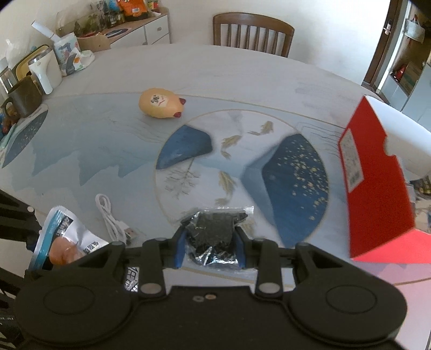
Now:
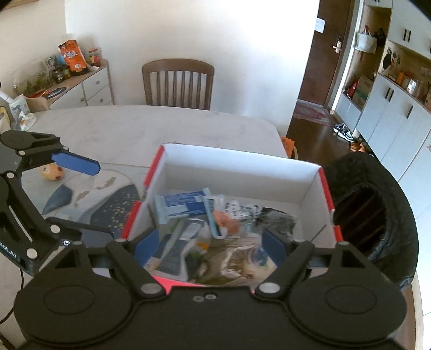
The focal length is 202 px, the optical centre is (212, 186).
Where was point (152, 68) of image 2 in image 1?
[223, 20]
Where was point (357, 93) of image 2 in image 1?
[404, 77]
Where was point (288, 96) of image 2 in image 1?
[359, 70]
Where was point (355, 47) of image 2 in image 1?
[404, 33]
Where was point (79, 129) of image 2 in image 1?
[175, 64]
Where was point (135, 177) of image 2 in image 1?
[297, 127]
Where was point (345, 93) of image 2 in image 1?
[393, 75]
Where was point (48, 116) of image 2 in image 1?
[111, 54]
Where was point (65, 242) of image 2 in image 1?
on the gripper
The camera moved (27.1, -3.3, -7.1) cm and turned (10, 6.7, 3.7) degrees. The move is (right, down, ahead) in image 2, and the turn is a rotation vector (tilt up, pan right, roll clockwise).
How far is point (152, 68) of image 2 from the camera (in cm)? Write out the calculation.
In image 1: (223, 20)
Lens distortion: too large to triangulate
Depth by eye: about 102.8 cm
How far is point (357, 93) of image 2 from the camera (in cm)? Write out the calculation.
In image 1: (404, 77)
Lens distortion: too large to triangulate
Depth by eye: about 181.3 cm
